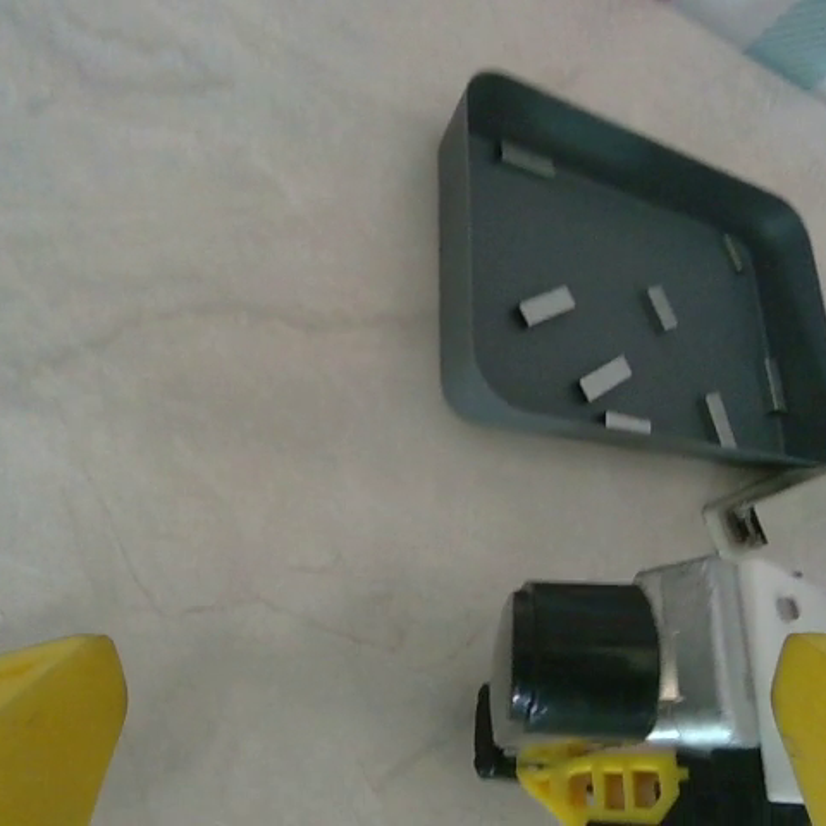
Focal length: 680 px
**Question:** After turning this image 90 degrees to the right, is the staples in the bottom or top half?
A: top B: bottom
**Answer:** B

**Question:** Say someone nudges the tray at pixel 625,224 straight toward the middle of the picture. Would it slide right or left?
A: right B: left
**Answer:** B

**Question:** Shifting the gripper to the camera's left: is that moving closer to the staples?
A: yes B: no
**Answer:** B

